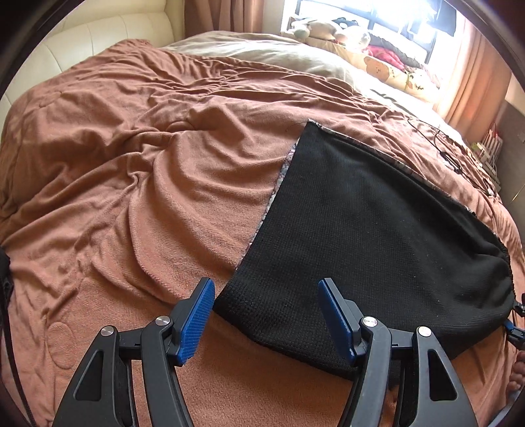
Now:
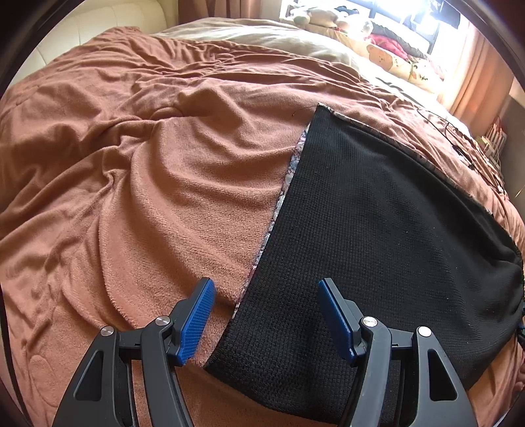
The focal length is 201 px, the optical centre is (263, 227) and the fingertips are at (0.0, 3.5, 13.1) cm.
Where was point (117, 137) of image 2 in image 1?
[139, 145]
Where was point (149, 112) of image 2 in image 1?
[165, 124]
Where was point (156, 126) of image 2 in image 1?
[172, 137]
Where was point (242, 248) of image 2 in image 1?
[242, 232]
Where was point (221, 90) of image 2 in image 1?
[227, 108]
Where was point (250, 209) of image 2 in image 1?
[249, 204]
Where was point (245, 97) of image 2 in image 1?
[246, 115]
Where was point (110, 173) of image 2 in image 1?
[135, 174]
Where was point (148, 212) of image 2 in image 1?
[171, 203]
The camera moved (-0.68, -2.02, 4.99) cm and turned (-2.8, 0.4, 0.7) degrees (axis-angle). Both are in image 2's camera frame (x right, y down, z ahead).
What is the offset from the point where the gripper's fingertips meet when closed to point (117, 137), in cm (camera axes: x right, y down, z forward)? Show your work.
In image 1: (139, 145)
Lens distortion: too large to triangulate
Depth by eye ≈ 18.1 cm
Right of the camera ≈ -18.1 cm
Down from the camera ≈ -11.2 cm
Offset = (right, down, depth) - fingertips = (-18.1, -11.2, 18.1) - (0.0, 3.5, 13.1) = (-18.1, -14.7, 5.0) cm
Is that point where the fingertips would close? no
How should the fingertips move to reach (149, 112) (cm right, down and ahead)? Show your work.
In image 1: (165, 124)
Lens distortion: too large to triangulate
Depth by eye ≈ 21.6 cm
Right of the camera ≈ -16.2 cm
Down from the camera ≈ -16.3 cm
Offset = (right, down, depth) - fingertips = (-16.2, -16.3, 21.6) - (0.0, 3.5, 13.1) = (-16.2, -19.8, 8.5) cm
Is that point where the fingertips would close? no
